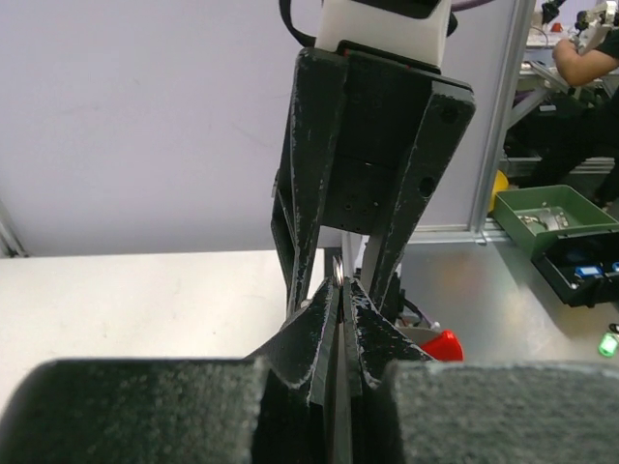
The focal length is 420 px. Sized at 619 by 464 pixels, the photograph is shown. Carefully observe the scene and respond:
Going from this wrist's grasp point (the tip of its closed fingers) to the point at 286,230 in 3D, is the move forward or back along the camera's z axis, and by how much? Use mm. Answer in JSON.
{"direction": "forward", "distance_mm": 74}

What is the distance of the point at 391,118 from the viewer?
0.642 ft

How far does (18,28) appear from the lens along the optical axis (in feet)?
2.27

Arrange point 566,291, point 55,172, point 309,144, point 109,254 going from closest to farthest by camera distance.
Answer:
point 309,144 → point 566,291 → point 55,172 → point 109,254

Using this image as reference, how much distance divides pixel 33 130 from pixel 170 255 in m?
0.33

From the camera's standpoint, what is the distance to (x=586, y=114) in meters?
1.75

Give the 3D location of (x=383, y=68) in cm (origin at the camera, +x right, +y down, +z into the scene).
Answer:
(3.3, -7.2, 18.1)

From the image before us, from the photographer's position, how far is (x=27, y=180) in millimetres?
854

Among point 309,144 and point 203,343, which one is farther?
point 203,343

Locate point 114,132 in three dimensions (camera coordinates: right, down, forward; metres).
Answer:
(-0.351, -0.179, 0.792)

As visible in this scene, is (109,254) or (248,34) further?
(109,254)

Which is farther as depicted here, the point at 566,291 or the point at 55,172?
the point at 55,172

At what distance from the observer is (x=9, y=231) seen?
919mm

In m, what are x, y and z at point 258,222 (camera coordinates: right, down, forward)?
(-0.105, -0.019, 0.906)

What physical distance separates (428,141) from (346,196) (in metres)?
0.06

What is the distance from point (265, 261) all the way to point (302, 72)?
69.5cm

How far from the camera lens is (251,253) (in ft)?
2.88

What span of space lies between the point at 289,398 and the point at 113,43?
794 mm

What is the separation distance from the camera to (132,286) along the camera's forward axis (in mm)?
816

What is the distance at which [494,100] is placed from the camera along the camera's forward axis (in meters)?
0.73

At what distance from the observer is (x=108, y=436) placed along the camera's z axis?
3.1 cm

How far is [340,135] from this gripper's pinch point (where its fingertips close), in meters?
0.09

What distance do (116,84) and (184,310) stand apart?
403 mm

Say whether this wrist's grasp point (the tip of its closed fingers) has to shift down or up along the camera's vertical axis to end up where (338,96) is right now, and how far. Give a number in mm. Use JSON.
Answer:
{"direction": "up", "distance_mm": 78}

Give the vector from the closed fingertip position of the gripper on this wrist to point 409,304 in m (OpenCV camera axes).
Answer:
(0.144, 0.094, 0.494)

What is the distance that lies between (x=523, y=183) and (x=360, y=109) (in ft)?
7.54

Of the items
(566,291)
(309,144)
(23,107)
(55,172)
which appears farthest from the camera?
(55,172)
